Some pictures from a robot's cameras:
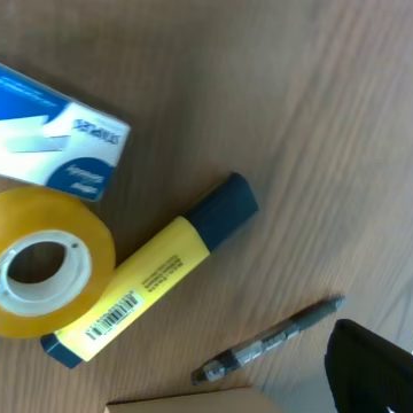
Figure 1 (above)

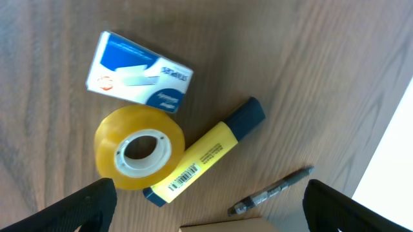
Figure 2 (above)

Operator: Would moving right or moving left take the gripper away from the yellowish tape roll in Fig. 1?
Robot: Right
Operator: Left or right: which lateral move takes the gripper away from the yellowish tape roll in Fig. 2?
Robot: Right
